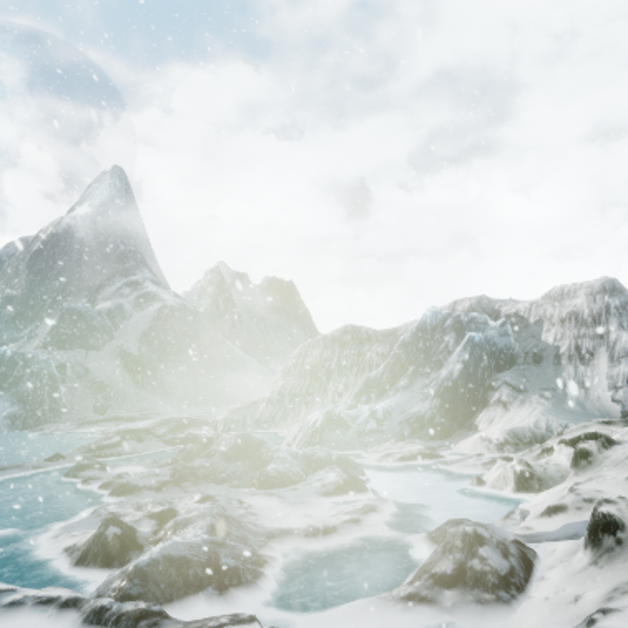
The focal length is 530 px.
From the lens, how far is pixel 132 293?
2226 inches

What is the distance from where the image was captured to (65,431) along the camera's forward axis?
3206 centimetres

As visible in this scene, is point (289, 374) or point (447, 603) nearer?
point (447, 603)

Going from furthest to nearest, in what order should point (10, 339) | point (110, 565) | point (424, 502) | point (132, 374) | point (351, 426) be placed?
point (10, 339), point (132, 374), point (351, 426), point (424, 502), point (110, 565)

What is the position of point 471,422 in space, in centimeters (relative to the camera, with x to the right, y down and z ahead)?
(536, 381, 1854)

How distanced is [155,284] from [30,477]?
145 ft

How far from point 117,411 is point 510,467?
117 ft

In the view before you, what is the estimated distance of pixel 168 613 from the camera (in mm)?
5966

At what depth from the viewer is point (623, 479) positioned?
8.61 m

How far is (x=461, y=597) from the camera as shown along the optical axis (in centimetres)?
585

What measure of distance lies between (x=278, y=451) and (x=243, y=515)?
362 centimetres

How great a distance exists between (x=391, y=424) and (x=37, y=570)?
1306cm

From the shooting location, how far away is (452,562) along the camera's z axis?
630cm

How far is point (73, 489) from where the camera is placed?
14259 millimetres

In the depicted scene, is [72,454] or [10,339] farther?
[10,339]

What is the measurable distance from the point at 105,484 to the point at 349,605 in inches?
366

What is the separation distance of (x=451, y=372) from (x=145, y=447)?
12062mm

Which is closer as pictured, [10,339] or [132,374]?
[132,374]

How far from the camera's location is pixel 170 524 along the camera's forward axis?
830cm

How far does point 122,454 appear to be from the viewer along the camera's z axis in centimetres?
1932

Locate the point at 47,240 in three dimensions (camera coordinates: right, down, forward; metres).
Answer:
(-33.46, -9.03, 65.10)

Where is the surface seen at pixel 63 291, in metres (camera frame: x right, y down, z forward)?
(-29.17, -2.40, 60.56)

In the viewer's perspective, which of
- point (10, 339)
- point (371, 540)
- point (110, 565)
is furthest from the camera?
point (10, 339)
